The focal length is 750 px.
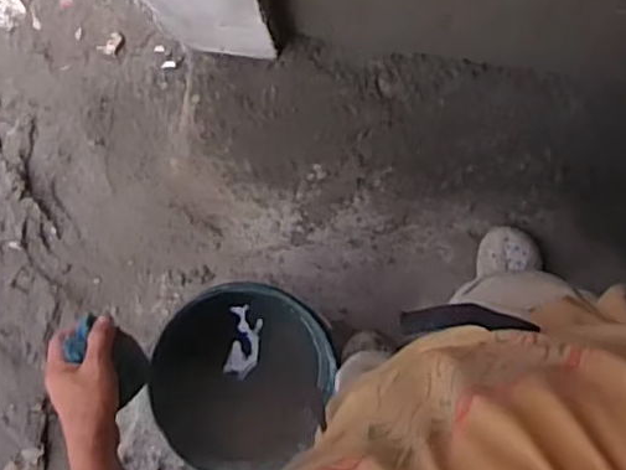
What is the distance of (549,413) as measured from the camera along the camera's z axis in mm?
290

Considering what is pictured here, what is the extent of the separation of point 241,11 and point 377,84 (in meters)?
0.403

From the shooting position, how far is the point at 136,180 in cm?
154.2

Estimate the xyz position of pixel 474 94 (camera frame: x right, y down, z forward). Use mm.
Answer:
(320, -279, 1508)

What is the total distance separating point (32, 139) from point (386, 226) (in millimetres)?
795

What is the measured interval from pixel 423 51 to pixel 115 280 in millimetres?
776

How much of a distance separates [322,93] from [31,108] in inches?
26.80

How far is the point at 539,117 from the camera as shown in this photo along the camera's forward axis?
1.493 metres

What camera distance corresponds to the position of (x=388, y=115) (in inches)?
59.85

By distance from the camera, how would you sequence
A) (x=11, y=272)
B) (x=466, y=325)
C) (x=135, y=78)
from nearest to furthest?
(x=466, y=325)
(x=11, y=272)
(x=135, y=78)

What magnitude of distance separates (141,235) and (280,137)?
35.0cm

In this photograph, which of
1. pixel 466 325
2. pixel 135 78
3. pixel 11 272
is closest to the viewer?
pixel 466 325

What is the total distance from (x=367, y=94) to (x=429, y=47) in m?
0.153

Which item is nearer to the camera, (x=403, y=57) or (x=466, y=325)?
(x=466, y=325)

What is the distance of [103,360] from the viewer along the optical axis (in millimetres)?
710

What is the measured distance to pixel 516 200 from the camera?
1.519 m

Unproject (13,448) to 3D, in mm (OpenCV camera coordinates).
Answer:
(-590, 420, 1458)

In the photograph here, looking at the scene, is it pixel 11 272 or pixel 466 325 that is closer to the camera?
pixel 466 325

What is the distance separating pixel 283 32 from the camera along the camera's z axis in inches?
55.87

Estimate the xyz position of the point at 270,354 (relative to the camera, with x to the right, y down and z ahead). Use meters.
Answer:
(-0.085, 0.238, 1.512)

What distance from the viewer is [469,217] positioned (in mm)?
1510

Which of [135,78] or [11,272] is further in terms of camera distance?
[135,78]

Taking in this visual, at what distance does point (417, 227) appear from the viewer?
1.517m
